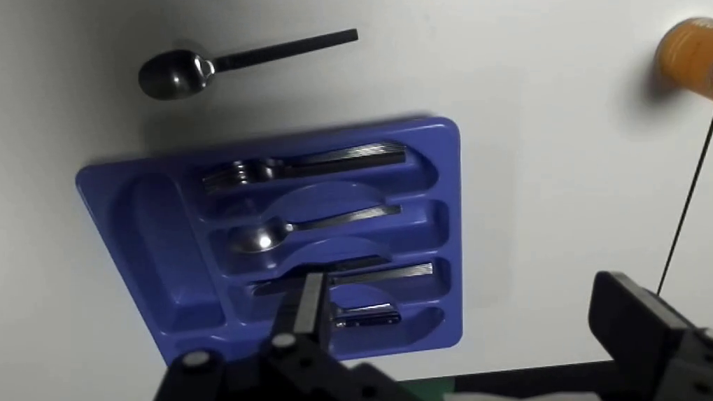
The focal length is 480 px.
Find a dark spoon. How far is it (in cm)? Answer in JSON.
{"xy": [247, 57], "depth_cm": 41.5}
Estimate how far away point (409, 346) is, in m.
0.556
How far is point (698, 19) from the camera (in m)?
0.412
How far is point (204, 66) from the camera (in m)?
0.417
